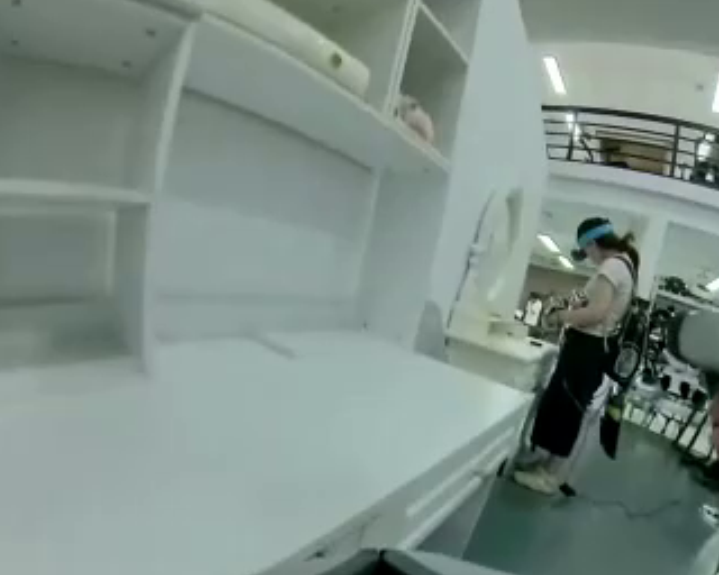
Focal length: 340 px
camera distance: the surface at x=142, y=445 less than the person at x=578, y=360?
yes
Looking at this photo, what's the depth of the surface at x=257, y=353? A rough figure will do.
64 centimeters
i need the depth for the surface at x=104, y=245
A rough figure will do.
54 centimeters
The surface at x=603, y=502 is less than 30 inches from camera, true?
no
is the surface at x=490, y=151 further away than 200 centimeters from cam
no
